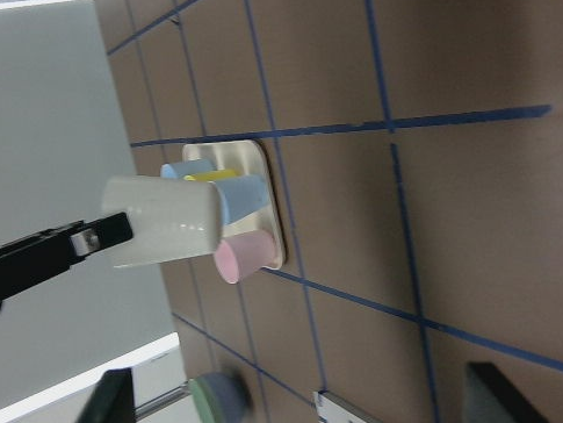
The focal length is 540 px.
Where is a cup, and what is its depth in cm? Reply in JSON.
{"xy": [242, 255], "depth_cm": 84.6}
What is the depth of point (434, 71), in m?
0.53
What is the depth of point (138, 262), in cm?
39.5
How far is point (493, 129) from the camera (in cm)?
49.1
